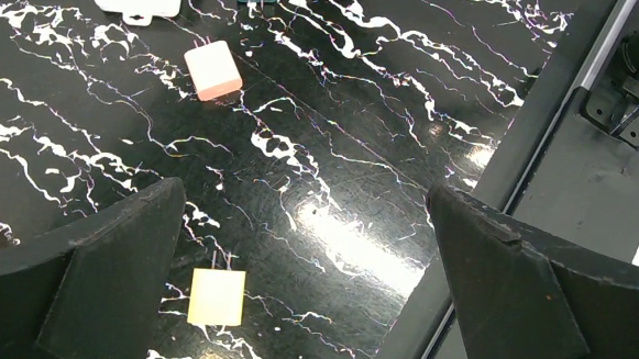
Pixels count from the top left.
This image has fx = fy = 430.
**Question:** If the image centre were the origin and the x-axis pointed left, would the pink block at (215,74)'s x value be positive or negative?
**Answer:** positive

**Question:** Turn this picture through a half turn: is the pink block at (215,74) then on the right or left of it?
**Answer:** right

